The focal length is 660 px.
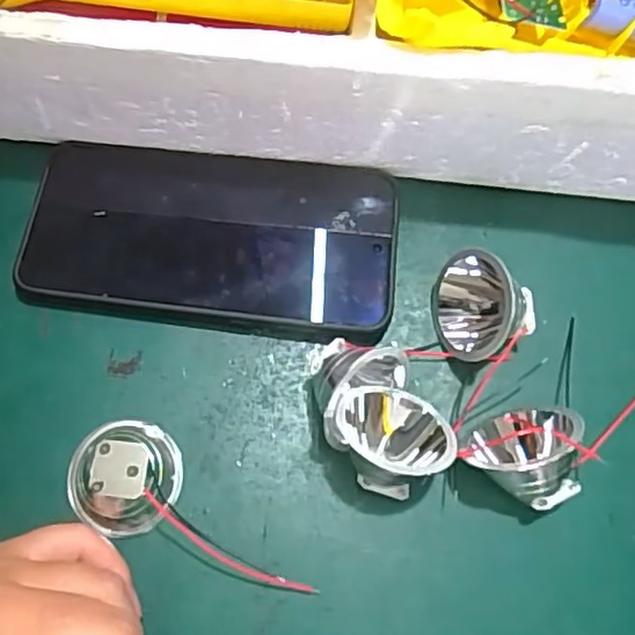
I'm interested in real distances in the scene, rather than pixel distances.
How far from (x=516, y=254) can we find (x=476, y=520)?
118 mm

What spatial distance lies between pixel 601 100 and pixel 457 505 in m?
0.164

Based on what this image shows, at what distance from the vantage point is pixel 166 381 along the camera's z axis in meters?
0.281

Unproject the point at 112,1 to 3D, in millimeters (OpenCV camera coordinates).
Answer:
(-85, -131, 258)

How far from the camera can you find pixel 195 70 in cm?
25.1

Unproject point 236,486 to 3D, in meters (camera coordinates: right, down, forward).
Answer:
(-0.033, 0.066, 0.269)

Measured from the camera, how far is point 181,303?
0.918 ft

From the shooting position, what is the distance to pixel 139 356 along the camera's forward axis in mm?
283

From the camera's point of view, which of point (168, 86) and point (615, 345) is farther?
point (615, 345)

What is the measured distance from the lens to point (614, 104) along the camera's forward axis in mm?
255

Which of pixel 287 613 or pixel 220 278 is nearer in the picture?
pixel 287 613

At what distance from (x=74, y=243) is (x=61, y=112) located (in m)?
0.060

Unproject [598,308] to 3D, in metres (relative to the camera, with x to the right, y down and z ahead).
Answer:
(0.121, -0.005, 0.304)

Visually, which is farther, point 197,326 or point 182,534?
point 197,326

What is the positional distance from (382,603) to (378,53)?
207mm

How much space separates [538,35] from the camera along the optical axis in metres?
0.255

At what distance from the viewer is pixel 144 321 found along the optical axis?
288 mm

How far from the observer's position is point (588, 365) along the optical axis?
297mm

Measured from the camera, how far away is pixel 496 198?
0.320m

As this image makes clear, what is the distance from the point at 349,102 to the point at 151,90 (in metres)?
0.083

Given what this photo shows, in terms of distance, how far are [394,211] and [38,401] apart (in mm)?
176
